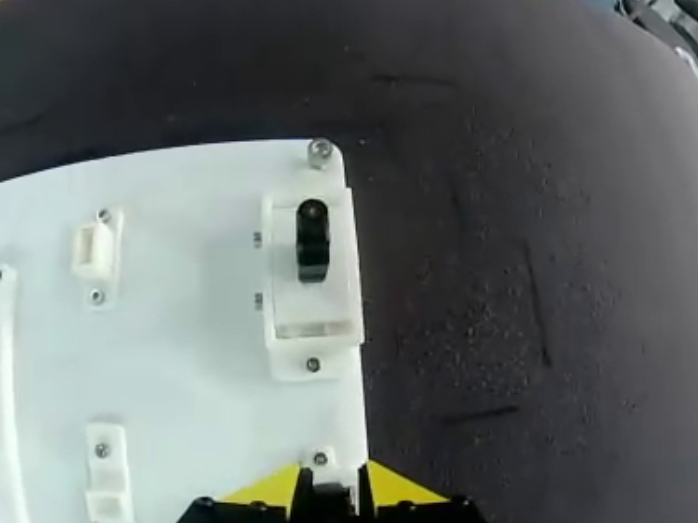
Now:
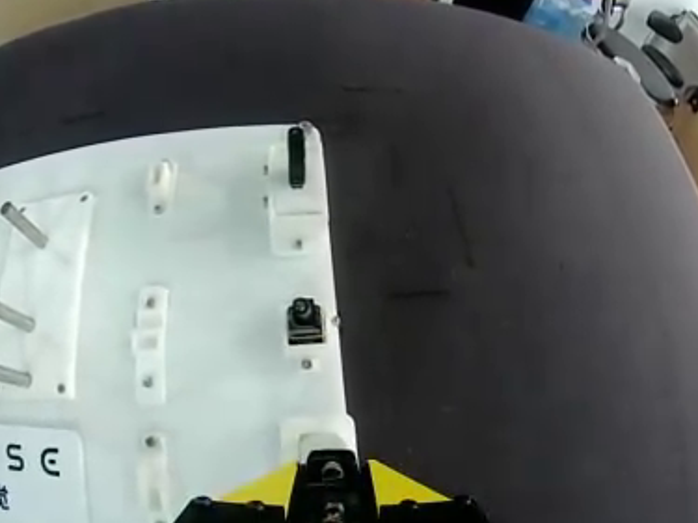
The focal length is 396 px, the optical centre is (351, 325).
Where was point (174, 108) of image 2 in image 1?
[119, 114]
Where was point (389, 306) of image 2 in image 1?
[438, 435]
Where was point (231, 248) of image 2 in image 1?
[206, 364]
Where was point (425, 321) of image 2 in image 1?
[483, 450]
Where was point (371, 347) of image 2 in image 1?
hidden
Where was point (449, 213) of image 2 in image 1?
[521, 281]
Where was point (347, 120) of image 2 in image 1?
[375, 129]
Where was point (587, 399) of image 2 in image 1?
[644, 503]
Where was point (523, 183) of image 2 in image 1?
[606, 226]
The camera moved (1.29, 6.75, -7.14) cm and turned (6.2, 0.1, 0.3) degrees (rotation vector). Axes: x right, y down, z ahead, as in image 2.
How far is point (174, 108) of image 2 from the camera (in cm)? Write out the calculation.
In image 1: (119, 114)
Lens distortion: too large to triangulate
Depth by eye ≈ 22.4 cm
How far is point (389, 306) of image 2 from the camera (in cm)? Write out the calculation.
In image 1: (438, 435)
Lens distortion: small
Without the rotation = (438, 435) rotated by (-6.2, -0.1, -0.3) degrees = (441, 482)
Shift in y = 482 − 306 = 176 px
Pixels from centre = 482 − 325 = 157 px
Depth = (focal length × move down − pixels from centre × move ahead) ÷ shift = (396 × 6.75 − 157 × (-7.14)) ÷ 176 = (2673 − (-1120.98)) ÷ 176 = 3793.98 ÷ 176 = 21.6 cm
